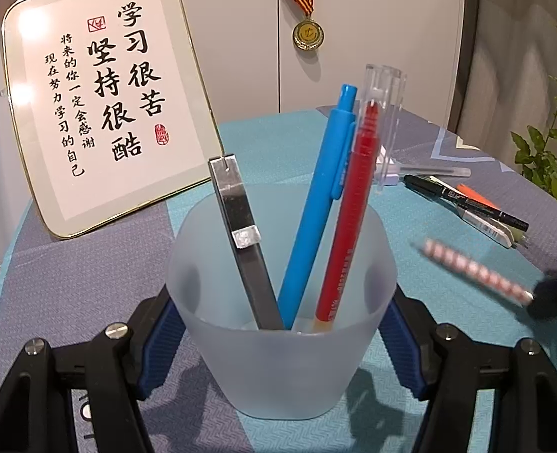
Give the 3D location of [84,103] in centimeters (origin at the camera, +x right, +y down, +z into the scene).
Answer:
(-17.5, -10.3, 21.7)

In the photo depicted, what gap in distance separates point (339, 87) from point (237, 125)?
0.334 metres

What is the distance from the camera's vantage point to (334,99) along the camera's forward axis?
645 millimetres

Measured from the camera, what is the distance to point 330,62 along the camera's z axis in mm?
584

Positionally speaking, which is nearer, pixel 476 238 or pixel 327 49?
pixel 476 238

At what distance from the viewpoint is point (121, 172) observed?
0.248 metres

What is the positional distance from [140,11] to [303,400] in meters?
0.336

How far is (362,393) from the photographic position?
141 millimetres

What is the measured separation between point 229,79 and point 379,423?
59.2 cm

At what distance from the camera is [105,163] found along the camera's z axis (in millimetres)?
238

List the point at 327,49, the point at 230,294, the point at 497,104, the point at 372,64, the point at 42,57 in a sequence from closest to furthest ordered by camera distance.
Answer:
the point at 230,294 → the point at 42,57 → the point at 327,49 → the point at 372,64 → the point at 497,104

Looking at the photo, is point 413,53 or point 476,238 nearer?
point 476,238

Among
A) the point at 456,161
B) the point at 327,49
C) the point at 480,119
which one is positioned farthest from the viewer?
the point at 480,119

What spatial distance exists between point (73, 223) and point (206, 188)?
13.4 centimetres

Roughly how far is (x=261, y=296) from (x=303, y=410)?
5.8 centimetres

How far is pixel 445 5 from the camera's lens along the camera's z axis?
0.550 metres

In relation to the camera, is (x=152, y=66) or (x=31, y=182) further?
(x=152, y=66)

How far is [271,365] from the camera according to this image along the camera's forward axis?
0.085 metres

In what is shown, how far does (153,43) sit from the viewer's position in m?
0.242

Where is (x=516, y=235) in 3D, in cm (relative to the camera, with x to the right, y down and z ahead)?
(21.2, 1.5, 21.5)

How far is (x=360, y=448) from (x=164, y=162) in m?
0.270

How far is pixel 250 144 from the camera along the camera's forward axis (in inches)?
14.36

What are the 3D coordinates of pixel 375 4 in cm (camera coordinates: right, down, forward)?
(21.4, -48.1, 51.8)
